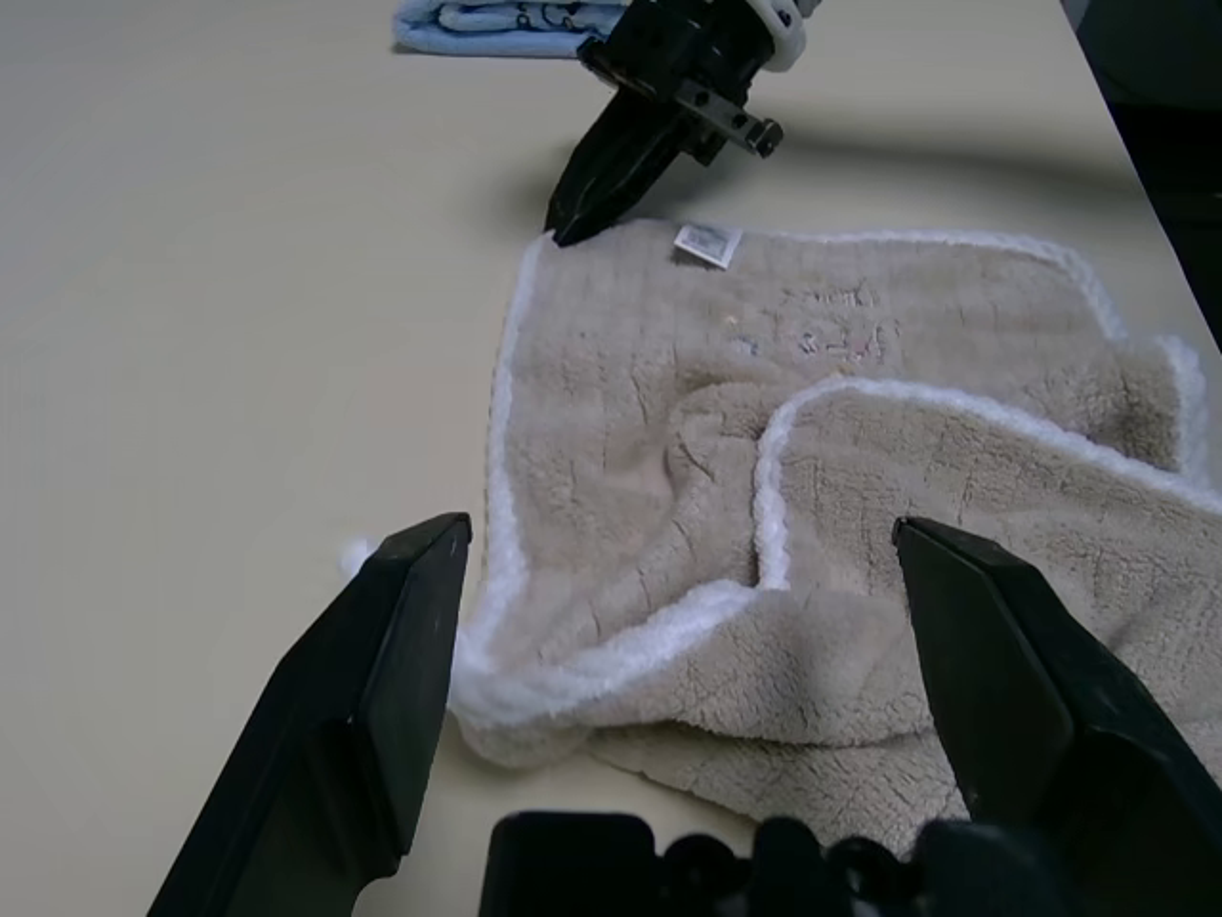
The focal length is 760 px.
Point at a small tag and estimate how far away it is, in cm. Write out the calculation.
Position in the image: (711, 243)
Opposite edges: (683, 227), (733, 251)
Size in pixels = √((733 − 683)² + (251 − 227)²) = 55 px
Real size ≈ 2.5 cm
Depth = focal length × real size ÷ size in pixels = 760 × 2.5 ÷ 55 = 34.5 cm
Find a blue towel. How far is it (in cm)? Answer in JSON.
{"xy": [478, 29], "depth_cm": 48.4}
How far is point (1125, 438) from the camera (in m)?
0.266
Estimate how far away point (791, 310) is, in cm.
31.2
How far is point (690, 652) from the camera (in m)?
0.188
